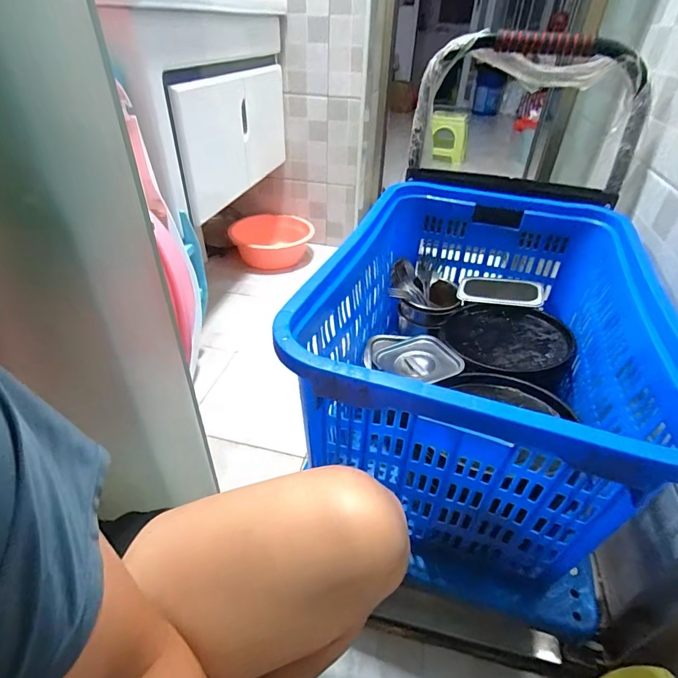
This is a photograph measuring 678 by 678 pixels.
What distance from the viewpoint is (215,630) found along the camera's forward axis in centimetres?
33.1

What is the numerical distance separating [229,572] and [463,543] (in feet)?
1.186

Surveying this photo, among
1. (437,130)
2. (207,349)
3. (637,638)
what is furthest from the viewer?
(437,130)

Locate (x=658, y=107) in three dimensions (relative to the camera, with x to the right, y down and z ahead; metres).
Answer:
(0.638, -0.463, 0.821)

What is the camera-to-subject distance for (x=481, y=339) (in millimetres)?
789

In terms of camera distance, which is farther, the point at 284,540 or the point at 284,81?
the point at 284,81

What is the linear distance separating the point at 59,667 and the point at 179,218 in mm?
875

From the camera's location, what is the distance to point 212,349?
119.1cm

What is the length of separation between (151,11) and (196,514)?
88.9 centimetres

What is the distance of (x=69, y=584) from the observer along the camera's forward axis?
0.228 m

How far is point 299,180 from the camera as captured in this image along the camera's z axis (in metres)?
1.593

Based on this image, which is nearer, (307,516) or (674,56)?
(307,516)

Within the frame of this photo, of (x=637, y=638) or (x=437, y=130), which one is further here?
(x=437, y=130)

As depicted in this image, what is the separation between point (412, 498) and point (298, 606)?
0.828 ft

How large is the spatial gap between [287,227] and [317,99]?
1.476ft

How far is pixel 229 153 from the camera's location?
115.7 centimetres

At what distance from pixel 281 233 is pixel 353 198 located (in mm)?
310

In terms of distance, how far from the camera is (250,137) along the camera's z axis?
1.213 meters

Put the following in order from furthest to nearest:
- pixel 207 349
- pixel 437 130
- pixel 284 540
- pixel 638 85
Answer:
1. pixel 437 130
2. pixel 207 349
3. pixel 638 85
4. pixel 284 540

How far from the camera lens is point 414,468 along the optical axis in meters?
0.509

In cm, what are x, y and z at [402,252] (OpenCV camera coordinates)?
(14.4, -19.6, 93.3)

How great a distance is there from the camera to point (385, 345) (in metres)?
0.788

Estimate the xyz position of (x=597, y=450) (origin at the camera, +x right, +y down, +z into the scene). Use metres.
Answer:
(0.221, 0.095, 0.351)
